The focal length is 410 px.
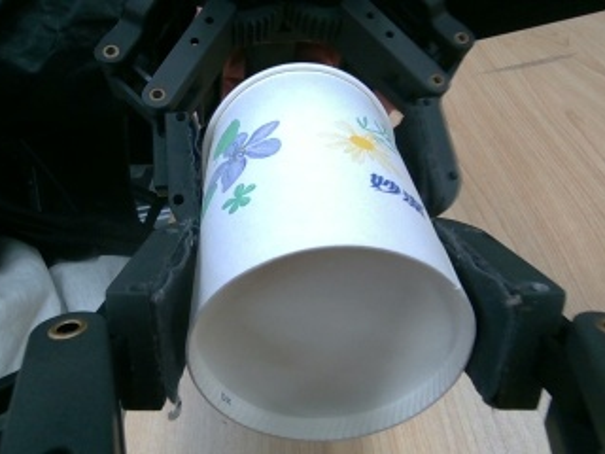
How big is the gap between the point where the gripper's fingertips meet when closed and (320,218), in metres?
0.04

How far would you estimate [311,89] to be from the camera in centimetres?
10.0

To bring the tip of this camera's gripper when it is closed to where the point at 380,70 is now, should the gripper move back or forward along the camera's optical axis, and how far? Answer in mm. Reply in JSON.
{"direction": "forward", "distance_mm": 28}

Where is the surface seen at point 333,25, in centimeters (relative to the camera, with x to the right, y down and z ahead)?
(1.1, -7.4, 15.2)

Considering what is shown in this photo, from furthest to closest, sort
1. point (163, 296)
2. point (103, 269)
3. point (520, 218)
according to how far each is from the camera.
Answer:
1. point (103, 269)
2. point (520, 218)
3. point (163, 296)

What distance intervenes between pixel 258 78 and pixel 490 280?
0.08m

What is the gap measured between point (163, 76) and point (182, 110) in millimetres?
12

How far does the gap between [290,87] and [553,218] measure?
242mm

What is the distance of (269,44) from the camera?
157 mm

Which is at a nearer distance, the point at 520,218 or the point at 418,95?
the point at 418,95

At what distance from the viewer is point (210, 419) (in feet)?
0.73

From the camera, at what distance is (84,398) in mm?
53

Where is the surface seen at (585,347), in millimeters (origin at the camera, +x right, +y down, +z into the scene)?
(43, 18, 64)

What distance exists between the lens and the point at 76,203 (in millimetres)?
322

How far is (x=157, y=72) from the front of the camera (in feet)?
0.40

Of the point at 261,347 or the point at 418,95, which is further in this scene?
the point at 418,95

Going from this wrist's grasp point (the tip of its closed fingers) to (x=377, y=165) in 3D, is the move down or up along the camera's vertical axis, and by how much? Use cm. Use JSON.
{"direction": "up", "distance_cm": 1.9}

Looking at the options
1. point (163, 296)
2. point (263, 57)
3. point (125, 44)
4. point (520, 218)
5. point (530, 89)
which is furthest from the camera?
point (530, 89)

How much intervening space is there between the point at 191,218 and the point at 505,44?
45.2cm

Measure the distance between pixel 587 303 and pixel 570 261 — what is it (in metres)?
0.03

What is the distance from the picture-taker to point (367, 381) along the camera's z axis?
82 mm

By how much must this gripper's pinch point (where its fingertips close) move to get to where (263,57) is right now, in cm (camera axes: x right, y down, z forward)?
(-1.8, -7.3, 4.7)

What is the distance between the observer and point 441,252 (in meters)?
0.08

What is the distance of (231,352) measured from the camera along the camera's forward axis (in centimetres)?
7.6

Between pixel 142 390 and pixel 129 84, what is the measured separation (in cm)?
9.9

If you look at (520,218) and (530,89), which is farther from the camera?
(530,89)

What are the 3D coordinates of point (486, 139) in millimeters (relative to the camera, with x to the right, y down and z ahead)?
(150, -72, 344)
